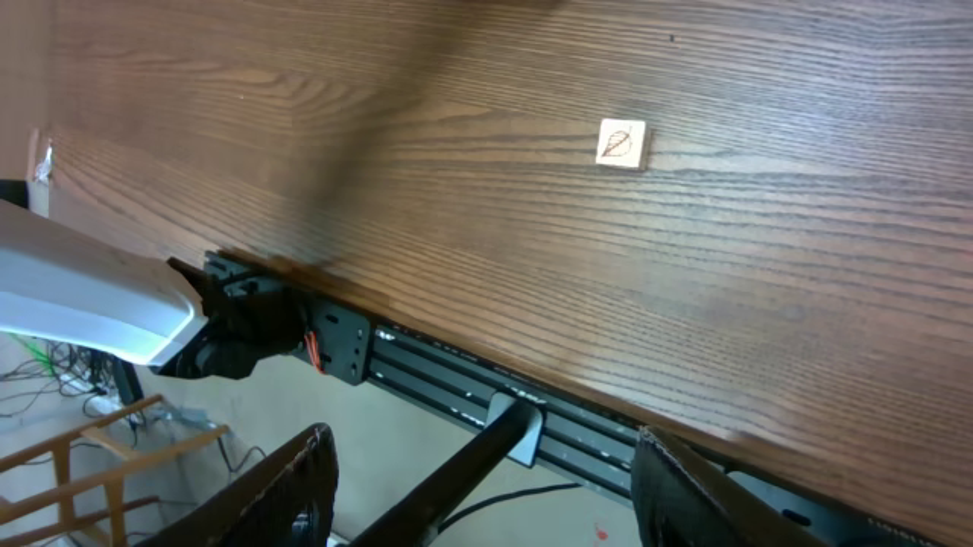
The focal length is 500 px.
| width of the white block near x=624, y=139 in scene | 3.1 centimetres. |
